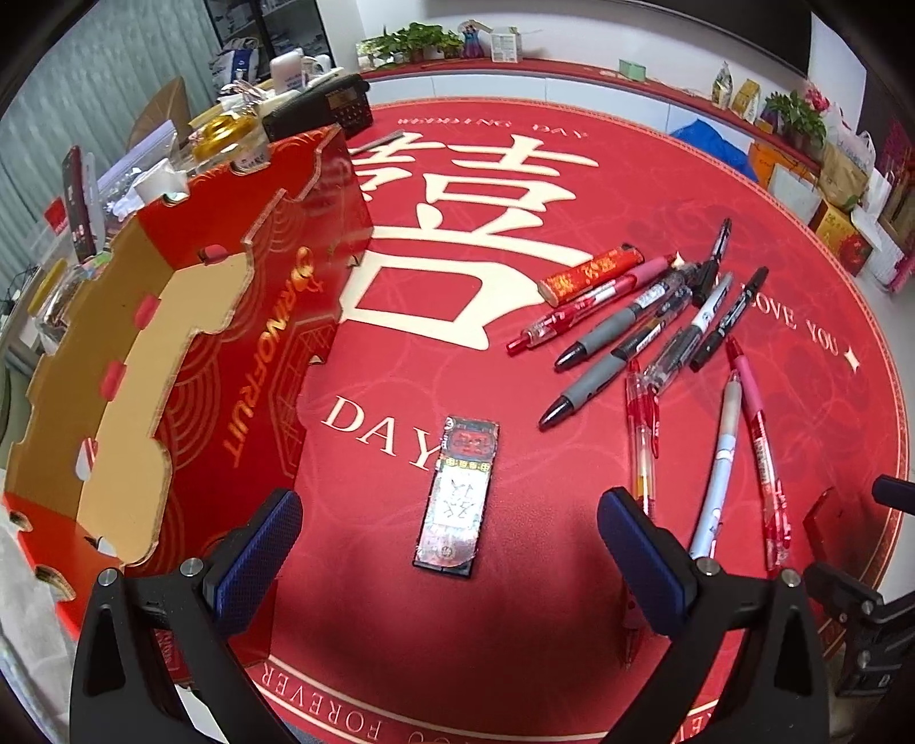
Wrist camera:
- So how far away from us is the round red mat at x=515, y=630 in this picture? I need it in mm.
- About 116mm.
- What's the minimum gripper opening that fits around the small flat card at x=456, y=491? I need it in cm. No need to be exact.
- It measures about 2cm.
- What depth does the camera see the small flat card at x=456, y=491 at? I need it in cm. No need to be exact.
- Approximately 14cm.
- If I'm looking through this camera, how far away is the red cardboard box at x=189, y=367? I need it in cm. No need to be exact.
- Approximately 9cm.
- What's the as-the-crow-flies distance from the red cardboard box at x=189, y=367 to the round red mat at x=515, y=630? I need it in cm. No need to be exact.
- 15cm or so.
